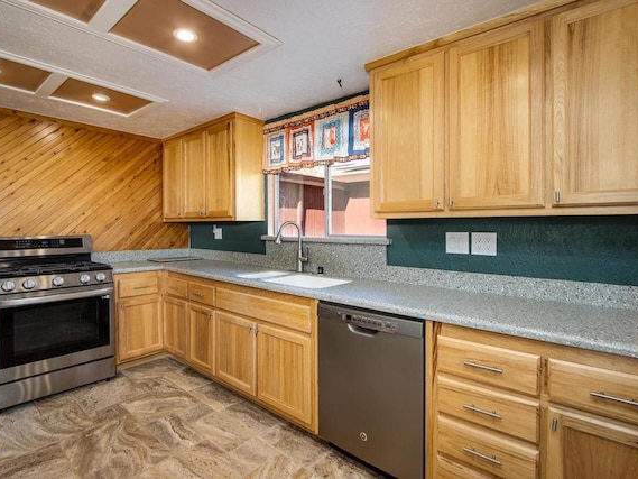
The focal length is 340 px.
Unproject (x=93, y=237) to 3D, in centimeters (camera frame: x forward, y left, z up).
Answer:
(334, 225, 2)

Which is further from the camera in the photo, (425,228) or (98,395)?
(98,395)

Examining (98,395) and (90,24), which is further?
(98,395)

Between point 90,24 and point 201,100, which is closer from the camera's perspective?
point 90,24

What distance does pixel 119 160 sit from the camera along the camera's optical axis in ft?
11.5

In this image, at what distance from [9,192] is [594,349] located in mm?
4036

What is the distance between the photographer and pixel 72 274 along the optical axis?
2.62 metres

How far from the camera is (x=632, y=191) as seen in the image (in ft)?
4.42

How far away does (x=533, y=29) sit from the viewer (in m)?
1.54

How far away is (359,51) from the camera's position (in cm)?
193

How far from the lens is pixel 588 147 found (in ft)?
4.69

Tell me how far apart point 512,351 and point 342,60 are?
1771 mm

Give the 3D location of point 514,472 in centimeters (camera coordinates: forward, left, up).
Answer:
(133, -75, -90)

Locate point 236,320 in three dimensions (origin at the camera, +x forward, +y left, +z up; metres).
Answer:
(2.44, 0.60, -0.58)

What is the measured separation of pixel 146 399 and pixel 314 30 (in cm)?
271

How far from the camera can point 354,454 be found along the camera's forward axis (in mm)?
1821

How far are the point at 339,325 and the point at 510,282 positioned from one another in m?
0.95

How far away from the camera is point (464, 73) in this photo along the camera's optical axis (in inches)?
67.9

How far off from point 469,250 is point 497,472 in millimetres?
1083

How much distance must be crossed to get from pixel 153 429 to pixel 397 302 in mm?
1774

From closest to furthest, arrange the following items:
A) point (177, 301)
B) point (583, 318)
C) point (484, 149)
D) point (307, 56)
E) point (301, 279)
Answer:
point (583, 318), point (484, 149), point (307, 56), point (301, 279), point (177, 301)

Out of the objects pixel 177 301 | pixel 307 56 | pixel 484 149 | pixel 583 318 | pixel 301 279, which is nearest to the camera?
pixel 583 318

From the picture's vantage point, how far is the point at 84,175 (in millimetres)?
3266
